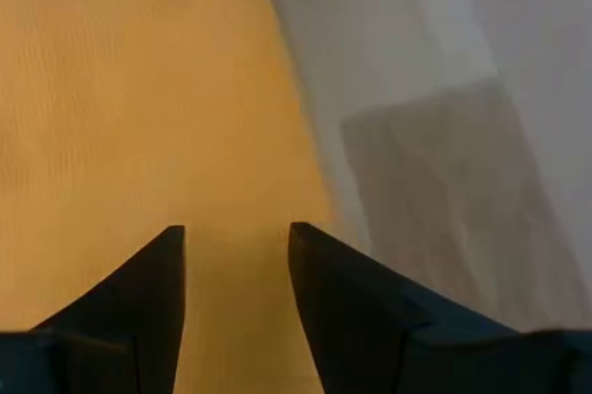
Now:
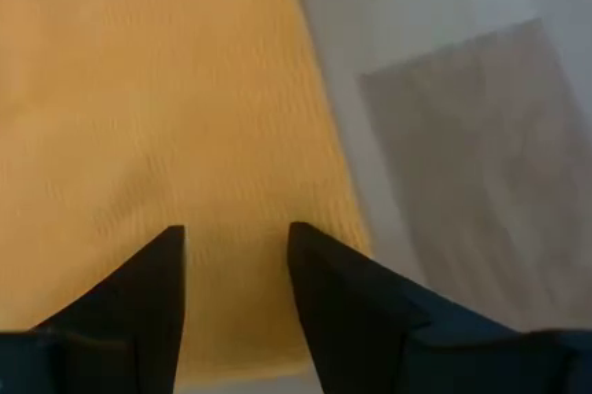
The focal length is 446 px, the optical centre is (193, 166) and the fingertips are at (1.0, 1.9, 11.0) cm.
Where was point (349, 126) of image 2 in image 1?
[330, 167]
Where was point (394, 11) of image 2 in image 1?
[373, 64]
